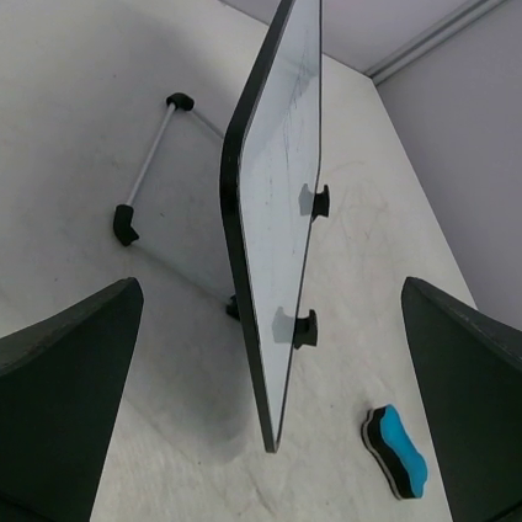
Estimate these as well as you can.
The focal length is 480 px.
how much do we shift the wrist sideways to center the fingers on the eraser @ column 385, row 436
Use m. Approximately 0.090m right.
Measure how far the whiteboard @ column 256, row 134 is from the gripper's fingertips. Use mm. roughly 55mm
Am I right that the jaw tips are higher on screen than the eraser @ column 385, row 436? Yes.
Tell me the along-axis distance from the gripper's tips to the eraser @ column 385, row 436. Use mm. It's 37mm.
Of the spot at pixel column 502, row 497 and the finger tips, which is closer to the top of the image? The finger tips are nearer the top of the image than the spot at pixel column 502, row 497.
